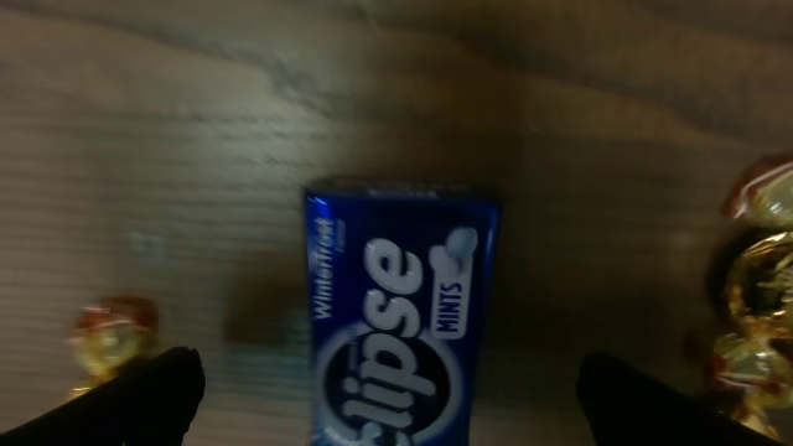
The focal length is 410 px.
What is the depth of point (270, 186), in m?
0.098
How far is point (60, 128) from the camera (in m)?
0.096
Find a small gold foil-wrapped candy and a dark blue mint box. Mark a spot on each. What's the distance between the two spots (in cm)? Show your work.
Small gold foil-wrapped candy: pixel (114, 333), depth ≈ 10.2 cm
Dark blue mint box: pixel (400, 236), depth ≈ 7.5 cm
Gap across the image ≈ 7.7 cm
Depth gap = 10.2 − 7.5 = 2.7 cm
Distance = √(gap across the image² + depth gap²) = √(7.7² + 2.7²) = 8.2 cm
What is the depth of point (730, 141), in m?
0.093
